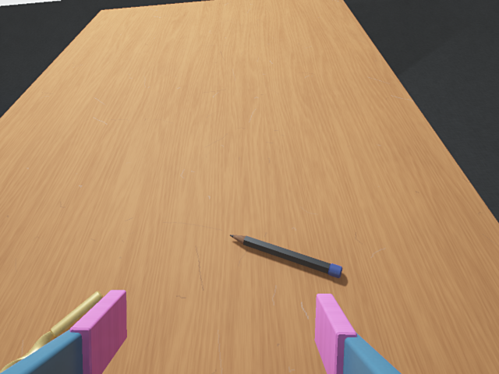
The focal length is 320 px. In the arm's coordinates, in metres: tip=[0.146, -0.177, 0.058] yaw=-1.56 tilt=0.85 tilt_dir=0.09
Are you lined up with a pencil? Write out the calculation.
Pencil: at (290, 255)
Where the gripper would land if lowered vertically: (240, 369)
Offset right in the image ≈ 0.035 m
Offset up in the image ≈ 0.071 m
Image right, in the arm's axes = (cos(yaw), sin(yaw)) = (cos(-1.56), sin(-1.56)) = (0.011, -1.000)
Image up, in the arm's axes = (-sin(yaw), cos(yaw)) = (1.000, 0.011)
Move = offset right · image right + offset up · image up = 0.035 · (0.011, -1.000) + 0.071 · (1.000, 0.011) = (0.071, -0.034) m
Target = tip + move = (0.146, -0.177) + (0.071, -0.034) = (0.217, -0.211) m
Length of the move = √(0.071² + (-0.034)²) = 0.079 m
Lined up (within 0.02 m)? 0.079 ≥ 0.02, so no
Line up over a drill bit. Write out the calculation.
Drill bit: at (62, 326)
Where the gripper would land if lowered vertically: (240, 369)
Offset right in the image ≈ -0.116 m
Offset up in the image ≈ 0.023 m
Image right, in the arm's axes = (cos(yaw), sin(yaw)) = (cos(-1.56), sin(-1.56)) = (0.011, -1.000)
Image up, in the arm's axes = (-sin(yaw), cos(yaw)) = (1.000, 0.011)
Move = offset right · image right + offset up · image up = -0.116 · (0.011, -1.000) + 0.023 · (1.000, 0.011) = (0.022, 0.116) m
Target = tip + move = (0.146, -0.177) + (0.022, 0.116) = (0.168, -0.061) m
Length of the move = √(0.022² + 0.116²) = 0.118 m
Lined up already (within 0.02 m)? 0.118 ≥ 0.02, so no
